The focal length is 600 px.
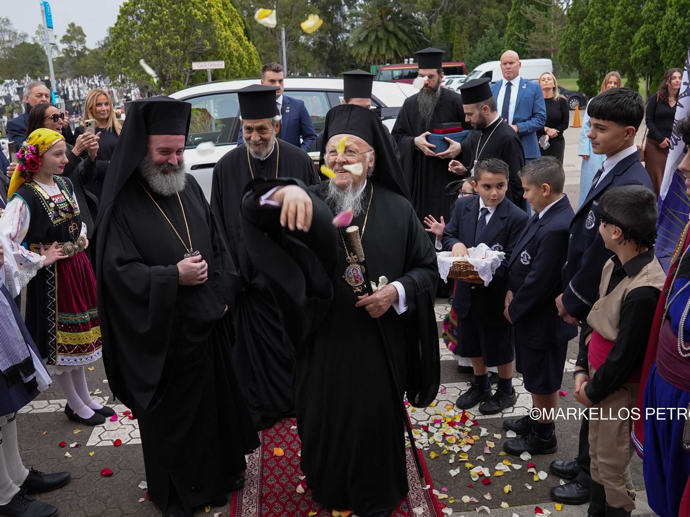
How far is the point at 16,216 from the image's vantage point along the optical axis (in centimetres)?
406

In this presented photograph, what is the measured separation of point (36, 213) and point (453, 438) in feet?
10.6

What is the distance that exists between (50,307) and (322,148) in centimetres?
234

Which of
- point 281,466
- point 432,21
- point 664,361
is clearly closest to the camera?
point 664,361

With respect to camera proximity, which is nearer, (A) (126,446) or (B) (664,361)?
(B) (664,361)

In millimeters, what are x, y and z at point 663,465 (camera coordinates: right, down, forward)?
(1388, 901, 2590)

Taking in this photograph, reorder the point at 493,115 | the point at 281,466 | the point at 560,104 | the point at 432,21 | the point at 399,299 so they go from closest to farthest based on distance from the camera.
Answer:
the point at 399,299 → the point at 281,466 → the point at 493,115 → the point at 560,104 → the point at 432,21

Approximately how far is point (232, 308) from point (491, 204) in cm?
191

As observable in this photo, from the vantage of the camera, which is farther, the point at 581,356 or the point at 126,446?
the point at 126,446

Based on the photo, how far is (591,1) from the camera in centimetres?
2377

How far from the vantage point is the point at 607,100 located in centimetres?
328

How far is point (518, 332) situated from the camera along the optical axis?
3.72 meters

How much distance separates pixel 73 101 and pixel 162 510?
2528 centimetres

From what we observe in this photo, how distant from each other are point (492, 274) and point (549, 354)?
0.62 metres

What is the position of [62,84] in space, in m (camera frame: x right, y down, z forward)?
(-20.01, -12.36, 43.09)

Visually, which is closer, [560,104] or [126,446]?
[126,446]

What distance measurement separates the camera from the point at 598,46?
23.4 m

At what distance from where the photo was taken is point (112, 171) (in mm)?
3271

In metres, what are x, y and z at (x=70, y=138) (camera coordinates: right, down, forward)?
(-3.22, -1.41, 7.15)

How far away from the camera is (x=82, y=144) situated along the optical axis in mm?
5441

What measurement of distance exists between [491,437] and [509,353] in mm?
589

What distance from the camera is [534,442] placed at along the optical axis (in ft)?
12.4

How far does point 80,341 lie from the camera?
430cm
